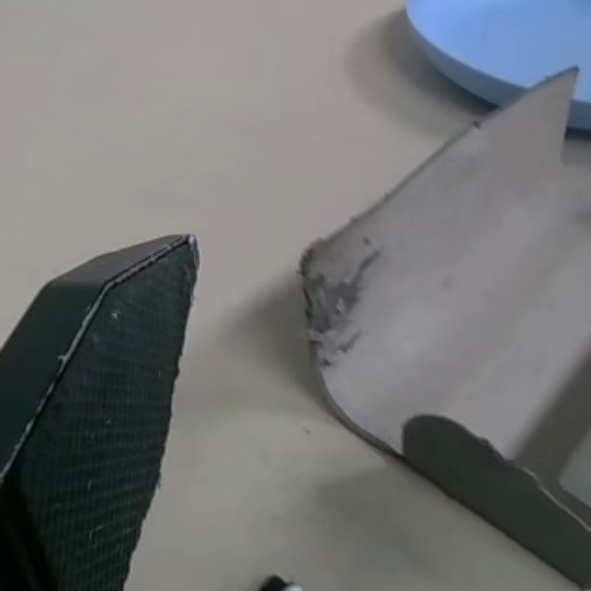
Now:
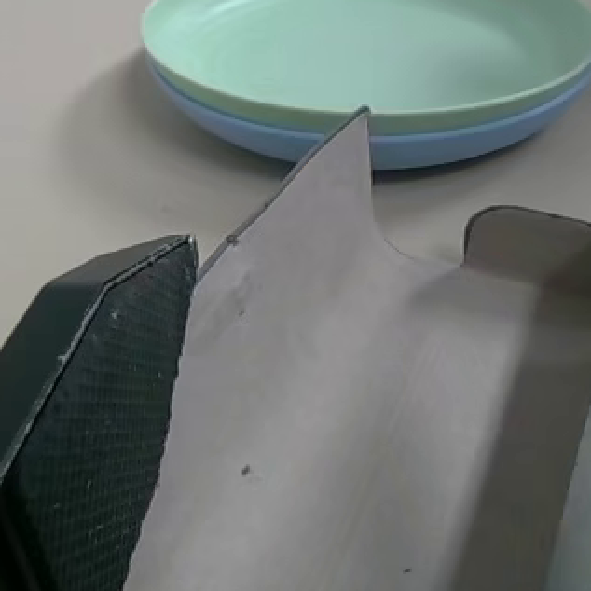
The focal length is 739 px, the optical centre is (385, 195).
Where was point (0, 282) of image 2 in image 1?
[294, 144]
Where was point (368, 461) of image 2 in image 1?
[532, 300]
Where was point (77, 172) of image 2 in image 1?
[346, 87]
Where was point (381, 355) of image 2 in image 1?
[551, 244]
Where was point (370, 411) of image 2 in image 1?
[538, 273]
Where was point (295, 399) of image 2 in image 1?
[488, 255]
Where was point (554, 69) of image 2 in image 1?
out of view
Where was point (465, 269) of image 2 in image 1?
out of view
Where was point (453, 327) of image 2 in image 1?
out of view
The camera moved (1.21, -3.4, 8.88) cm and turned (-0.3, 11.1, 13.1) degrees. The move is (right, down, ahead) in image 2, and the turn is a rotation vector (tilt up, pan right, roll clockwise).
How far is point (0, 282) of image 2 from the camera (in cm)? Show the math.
Match in image 1: (294, 144)
Lens distortion: small
With the camera's turn undone = (294, 144) rotated by (0.3, -11.1, -13.1) degrees = (134, 178)
Disparity in x = 134 - 0 = 134 px
Pixels from centre = 134 - 385 = -251 px
Depth = (focal length × move right - pixels from centre × move ahead) / disparity = (739 × 1.21 - (-251) × 8.88) / 134 = (894.19 - (-2228.88)) / 134 = 3123.07 / 134 = 23.3 cm
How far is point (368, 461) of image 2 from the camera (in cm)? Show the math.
Match in image 1: (532, 300)
Lens distortion: small
With the camera's turn undone = (532, 300) rotated by (0.3, -11.1, -13.1) degrees = (407, 275)
Disparity in y = 275 - 461 = -186 px
Pixels from centre = 275 - 195 = 80 px
Depth = (focal length × move down - pixels from centre × move ahead) / disparity = (739 × (-3.4) - 80 × 8.88) / (-186) = (-2512.6 - 710.4) / (-186) = -3223 / (-186) = 17.3 cm
